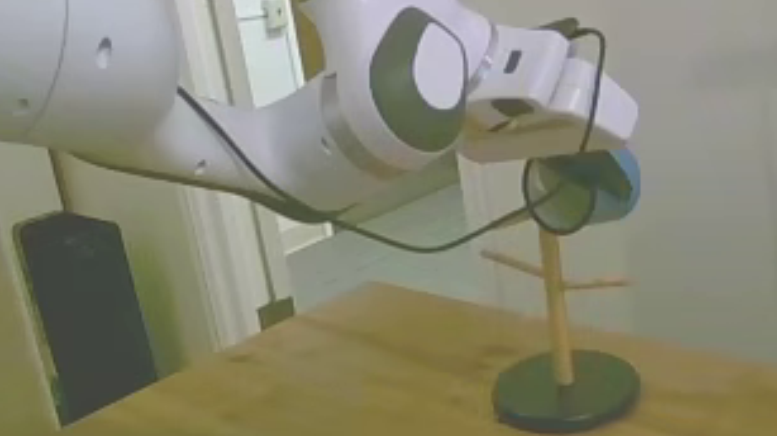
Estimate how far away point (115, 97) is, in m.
0.520
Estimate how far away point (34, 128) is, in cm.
50.7
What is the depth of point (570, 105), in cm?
75.2
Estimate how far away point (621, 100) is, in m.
0.776
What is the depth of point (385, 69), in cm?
66.6
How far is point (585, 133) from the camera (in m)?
0.794
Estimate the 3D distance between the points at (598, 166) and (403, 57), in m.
0.250
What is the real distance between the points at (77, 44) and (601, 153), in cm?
47.0
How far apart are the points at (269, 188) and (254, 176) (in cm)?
1.7
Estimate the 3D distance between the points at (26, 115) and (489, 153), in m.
0.451
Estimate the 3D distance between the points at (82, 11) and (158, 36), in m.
0.047
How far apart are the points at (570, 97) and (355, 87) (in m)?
0.172
